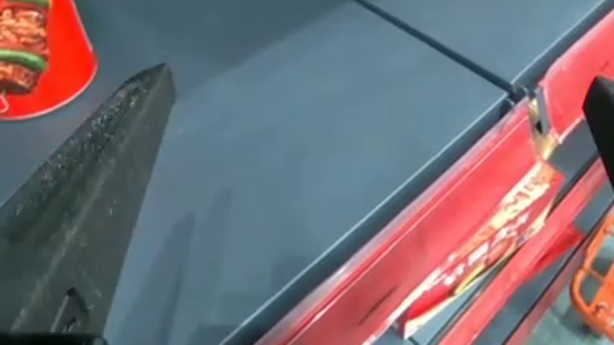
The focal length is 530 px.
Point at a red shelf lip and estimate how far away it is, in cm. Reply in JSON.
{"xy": [608, 49], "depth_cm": 33.7}
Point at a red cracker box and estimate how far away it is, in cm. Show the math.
Pixel: (515, 224)
Endpoints: (406, 335), (558, 174)
Size in the image = sqrt((558 - 406)^2 + (335 - 174)^2) = 221 px
Physical size: about 24.1 cm
Distance from the camera = focal length * physical size / size in the image = 530 * 24.1 / 221 = 57.8 cm
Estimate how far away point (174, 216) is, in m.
0.220
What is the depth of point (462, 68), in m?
0.287
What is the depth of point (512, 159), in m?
0.282
